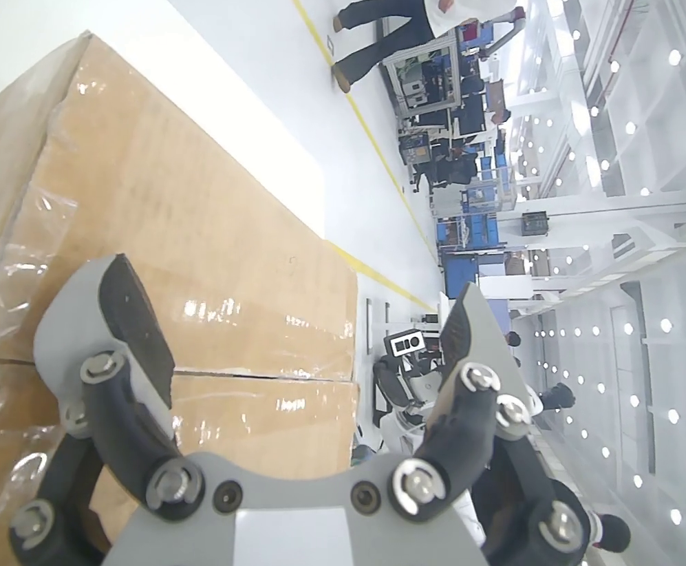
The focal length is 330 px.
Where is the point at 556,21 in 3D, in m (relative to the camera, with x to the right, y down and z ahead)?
(4.118, -4.959, 6.130)

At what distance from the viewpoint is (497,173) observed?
23.549ft

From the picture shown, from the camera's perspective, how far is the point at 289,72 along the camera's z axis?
1881 millimetres

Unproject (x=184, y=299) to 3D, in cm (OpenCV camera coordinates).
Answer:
(-7.1, 0.8, 14.1)

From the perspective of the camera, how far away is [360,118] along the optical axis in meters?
3.192

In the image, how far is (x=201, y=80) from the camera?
0.375 meters

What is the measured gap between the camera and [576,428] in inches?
307.64

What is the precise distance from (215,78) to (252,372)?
39.5cm

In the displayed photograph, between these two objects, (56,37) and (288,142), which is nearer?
(56,37)

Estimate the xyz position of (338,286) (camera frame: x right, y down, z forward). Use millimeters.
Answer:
(-5, 3, 316)

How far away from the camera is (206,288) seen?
0.154 meters

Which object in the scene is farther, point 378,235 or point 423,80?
point 423,80

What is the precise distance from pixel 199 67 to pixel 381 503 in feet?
1.542

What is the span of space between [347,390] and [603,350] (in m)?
9.113

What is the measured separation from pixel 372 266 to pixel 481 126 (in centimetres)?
318.1

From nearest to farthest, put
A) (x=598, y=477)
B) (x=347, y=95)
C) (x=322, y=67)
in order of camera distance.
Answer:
1. (x=322, y=67)
2. (x=347, y=95)
3. (x=598, y=477)

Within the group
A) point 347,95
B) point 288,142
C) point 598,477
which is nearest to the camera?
point 288,142

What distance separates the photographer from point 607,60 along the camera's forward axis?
5930 millimetres

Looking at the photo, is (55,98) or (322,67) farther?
(322,67)

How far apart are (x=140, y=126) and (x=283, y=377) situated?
0.167 meters

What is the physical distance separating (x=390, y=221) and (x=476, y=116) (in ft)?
7.441

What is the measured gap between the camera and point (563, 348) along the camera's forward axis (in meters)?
8.093

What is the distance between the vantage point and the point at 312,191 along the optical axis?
0.663 m
